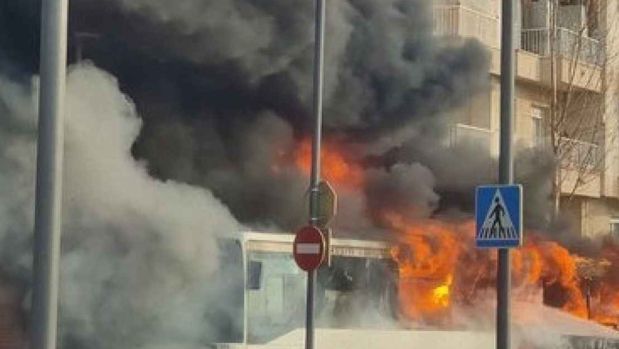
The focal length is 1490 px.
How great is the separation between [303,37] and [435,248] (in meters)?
4.43

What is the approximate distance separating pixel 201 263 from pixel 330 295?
2323 mm

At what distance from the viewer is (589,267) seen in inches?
1114

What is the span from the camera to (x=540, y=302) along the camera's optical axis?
25.8 meters

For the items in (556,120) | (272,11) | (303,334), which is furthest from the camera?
(556,120)

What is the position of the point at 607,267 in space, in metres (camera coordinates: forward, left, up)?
(28.96, -5.83, -1.83)

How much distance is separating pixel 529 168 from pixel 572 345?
604 centimetres

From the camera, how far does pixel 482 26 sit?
3198 cm

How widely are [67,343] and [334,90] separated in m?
7.82

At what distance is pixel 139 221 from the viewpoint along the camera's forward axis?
69.0ft

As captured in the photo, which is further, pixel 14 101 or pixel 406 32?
pixel 406 32

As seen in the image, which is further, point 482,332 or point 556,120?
point 556,120

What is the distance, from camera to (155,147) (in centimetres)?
2348

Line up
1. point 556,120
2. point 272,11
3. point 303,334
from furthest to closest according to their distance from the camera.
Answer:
point 556,120, point 272,11, point 303,334

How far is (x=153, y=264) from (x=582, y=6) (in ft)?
58.2

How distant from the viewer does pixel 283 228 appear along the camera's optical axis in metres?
24.2

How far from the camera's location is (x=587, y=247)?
2925 centimetres

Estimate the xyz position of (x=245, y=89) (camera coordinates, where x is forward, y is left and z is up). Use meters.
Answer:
(25.14, 1.08, 1.43)

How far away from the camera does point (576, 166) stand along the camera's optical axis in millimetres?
34330

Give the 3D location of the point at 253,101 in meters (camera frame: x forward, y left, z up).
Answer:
(25.37, 0.95, 1.24)

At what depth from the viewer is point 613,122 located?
37400 millimetres

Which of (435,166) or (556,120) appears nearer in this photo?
(435,166)

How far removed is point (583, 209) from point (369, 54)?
11.5m
